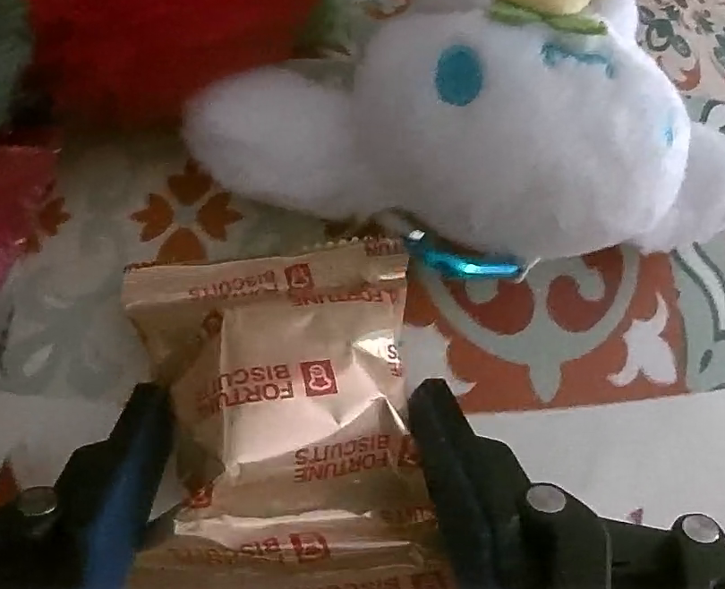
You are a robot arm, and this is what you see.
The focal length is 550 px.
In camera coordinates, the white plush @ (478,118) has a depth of 9.7 centimetres.
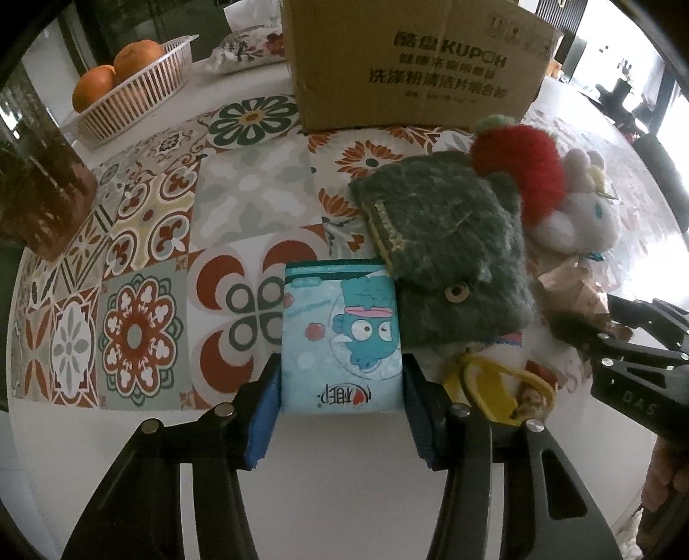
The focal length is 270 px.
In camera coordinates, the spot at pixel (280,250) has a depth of 15.6 centimetres.
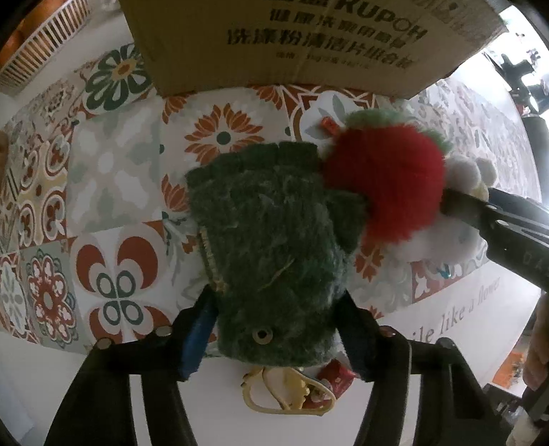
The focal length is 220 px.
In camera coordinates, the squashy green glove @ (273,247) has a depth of 9.3 centimetres.
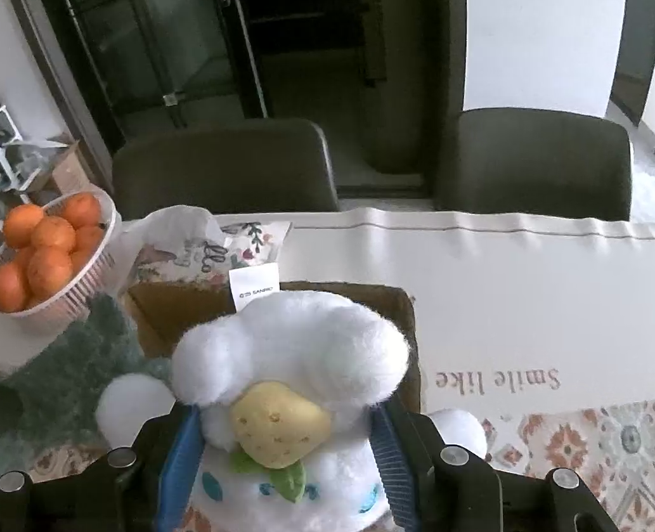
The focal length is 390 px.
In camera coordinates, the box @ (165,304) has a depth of 30.9 centimetres.
